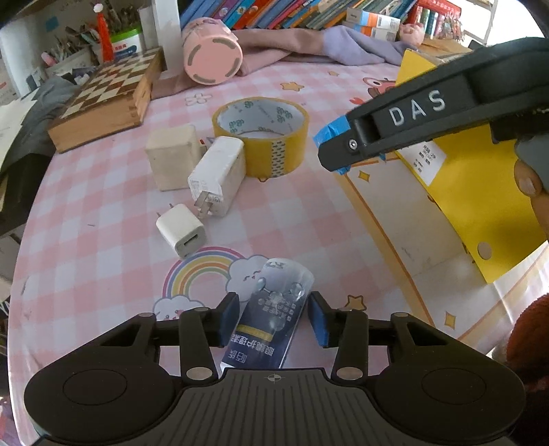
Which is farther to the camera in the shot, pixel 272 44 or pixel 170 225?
pixel 272 44

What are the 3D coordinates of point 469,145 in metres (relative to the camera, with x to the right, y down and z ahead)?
(0.167, -0.079, 0.164)

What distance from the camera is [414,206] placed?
0.223m

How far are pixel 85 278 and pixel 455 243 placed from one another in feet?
1.100

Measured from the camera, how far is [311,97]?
0.327 meters

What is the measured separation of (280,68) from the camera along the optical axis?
390 mm

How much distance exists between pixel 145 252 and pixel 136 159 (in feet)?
0.423

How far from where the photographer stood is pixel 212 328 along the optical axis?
3.82 inches

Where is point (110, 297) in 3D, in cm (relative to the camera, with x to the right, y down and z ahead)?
(-12.8, 4.7, 16.5)

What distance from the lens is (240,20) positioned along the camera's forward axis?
1.382 ft

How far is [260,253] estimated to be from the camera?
19.1cm

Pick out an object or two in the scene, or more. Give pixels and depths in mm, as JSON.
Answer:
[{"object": "bigger white plug charger", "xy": [217, 175], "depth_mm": 178}, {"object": "wooden chess board box", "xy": [102, 100], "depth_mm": 248}, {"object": "small white cube charger", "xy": [181, 235], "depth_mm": 170}, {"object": "yellow cardboard box", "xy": [456, 191], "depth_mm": 195}, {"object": "cream-coloured block", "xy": [171, 156], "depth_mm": 189}, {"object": "pink checked bench", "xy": [102, 205], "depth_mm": 213}]

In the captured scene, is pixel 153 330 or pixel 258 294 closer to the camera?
pixel 153 330

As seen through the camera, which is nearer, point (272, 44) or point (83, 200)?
point (83, 200)

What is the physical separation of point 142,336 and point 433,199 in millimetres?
271

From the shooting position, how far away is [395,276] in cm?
18.3

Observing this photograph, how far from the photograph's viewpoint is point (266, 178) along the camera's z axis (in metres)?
0.233

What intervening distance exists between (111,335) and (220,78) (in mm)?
383
